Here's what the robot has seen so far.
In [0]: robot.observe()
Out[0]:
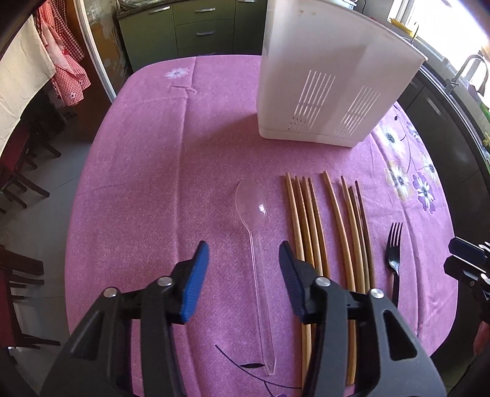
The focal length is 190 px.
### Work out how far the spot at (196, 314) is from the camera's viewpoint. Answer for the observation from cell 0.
approximately 13.1 cm

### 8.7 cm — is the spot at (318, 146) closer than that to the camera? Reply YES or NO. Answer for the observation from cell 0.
NO

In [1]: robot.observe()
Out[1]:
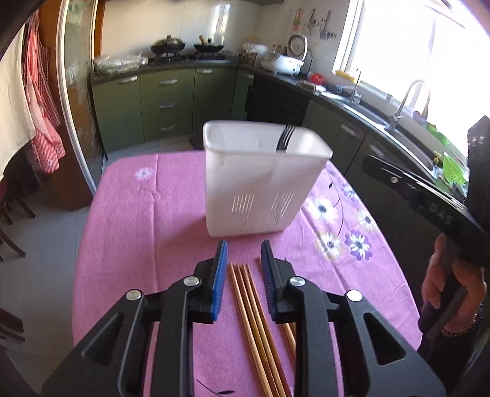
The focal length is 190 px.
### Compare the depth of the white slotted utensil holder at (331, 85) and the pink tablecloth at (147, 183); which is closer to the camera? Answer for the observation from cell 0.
the white slotted utensil holder

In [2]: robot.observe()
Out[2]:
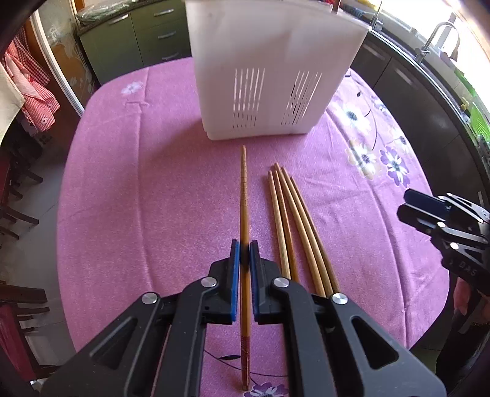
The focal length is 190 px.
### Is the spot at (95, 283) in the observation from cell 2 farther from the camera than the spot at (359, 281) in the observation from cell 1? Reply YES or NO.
NO

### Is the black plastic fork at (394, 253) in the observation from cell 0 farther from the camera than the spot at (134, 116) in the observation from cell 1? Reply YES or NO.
NO

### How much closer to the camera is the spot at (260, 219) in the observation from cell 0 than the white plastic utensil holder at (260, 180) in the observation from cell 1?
3.7 cm

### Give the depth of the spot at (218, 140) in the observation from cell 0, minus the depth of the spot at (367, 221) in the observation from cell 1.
-16.1 cm

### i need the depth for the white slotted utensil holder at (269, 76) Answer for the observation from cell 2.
approximately 12.8 cm

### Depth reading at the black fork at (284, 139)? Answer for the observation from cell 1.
approximately 23.0 cm

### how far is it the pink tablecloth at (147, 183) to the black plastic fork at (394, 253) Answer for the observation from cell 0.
approximately 27.8 cm

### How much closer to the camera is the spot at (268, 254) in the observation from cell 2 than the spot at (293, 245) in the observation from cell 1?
12.6 cm

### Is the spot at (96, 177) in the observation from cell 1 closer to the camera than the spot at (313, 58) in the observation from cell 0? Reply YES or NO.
NO

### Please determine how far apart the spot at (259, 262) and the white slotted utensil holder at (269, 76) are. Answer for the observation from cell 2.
approximately 13.8 cm

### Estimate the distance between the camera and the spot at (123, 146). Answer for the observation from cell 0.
approximately 18.9 cm

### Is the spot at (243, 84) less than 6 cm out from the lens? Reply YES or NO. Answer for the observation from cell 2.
NO

